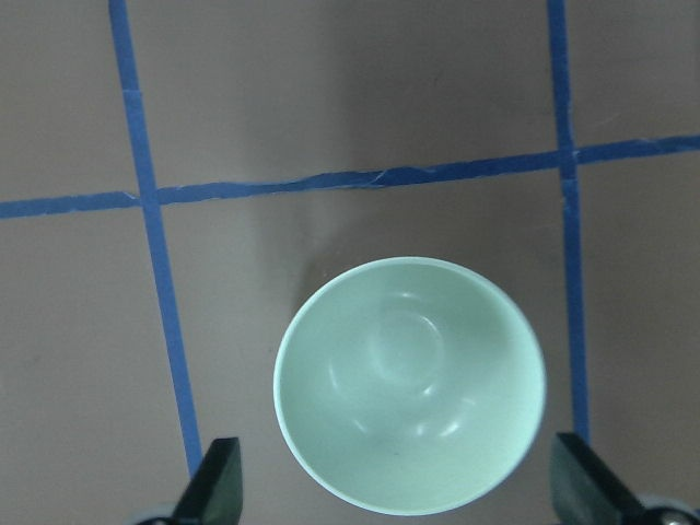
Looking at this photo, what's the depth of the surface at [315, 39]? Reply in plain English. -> It's about 27.6 centimetres away.
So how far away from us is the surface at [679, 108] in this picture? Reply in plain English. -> Its depth is about 28.6 centimetres.
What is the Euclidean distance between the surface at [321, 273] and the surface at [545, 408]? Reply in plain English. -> Around 16.2 centimetres.
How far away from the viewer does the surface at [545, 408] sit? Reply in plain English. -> Maybe 31.4 centimetres.
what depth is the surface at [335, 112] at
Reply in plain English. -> About 28.3 centimetres.
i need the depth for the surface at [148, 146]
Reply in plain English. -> It's roughly 28.3 centimetres from the lens.
